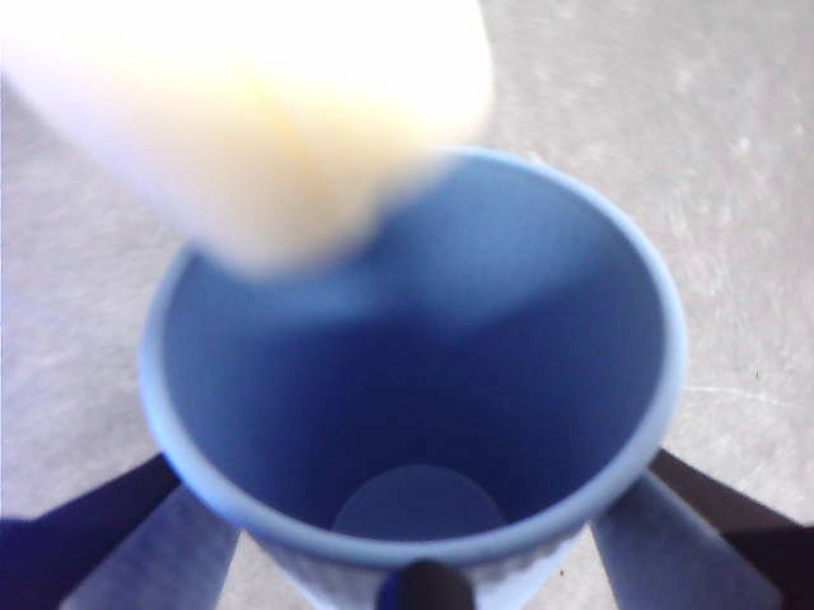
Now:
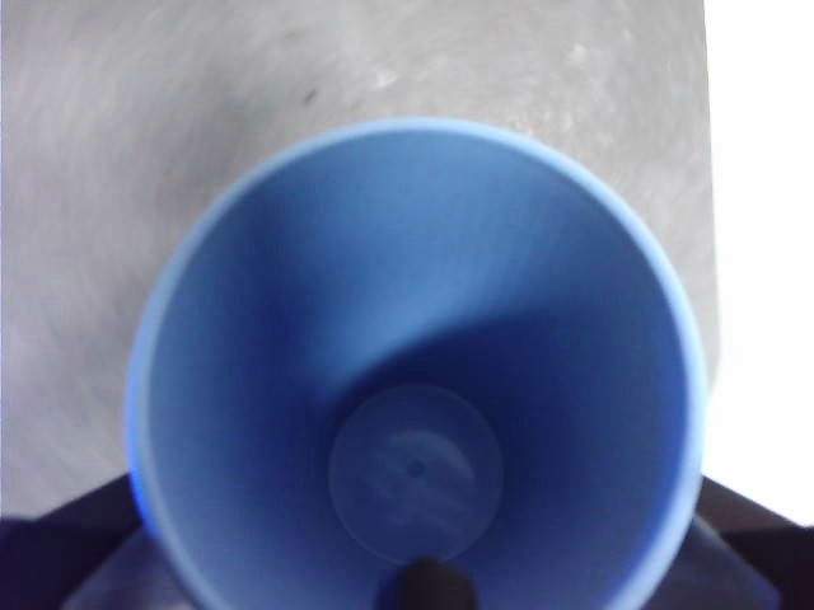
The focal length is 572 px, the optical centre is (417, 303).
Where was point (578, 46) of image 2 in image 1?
[744, 139]
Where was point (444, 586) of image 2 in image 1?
on the gripper
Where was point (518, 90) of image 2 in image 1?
[675, 182]
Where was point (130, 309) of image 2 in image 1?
hidden
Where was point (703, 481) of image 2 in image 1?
on the gripper
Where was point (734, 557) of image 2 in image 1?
on the gripper
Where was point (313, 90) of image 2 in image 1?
hidden
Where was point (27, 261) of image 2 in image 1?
hidden
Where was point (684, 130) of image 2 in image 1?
out of view
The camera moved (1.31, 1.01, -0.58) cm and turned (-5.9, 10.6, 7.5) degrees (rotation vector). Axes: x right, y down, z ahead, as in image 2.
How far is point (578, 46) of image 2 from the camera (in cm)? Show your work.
In image 1: (744, 139)
Lens distortion: small
Corrected for the turn = (744, 139) rotated by (5.9, -10.6, -7.5) degrees = (599, 56)
Shift in x = 599 - 578 = 21 px
Pixels from centre = 599 - 417 = 182 px
Depth = (focal length * move right - pixels from centre * move ahead) / shift = (572 * 1.31 - 182 * (-0.58)) / 21 = (749.32 - (-105.56)) / 21 = 854.88 / 21 = 40.7 cm
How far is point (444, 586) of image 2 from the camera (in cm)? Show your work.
In image 1: it moves with the camera, so can't triangulate
Depth ~ 6.7 cm
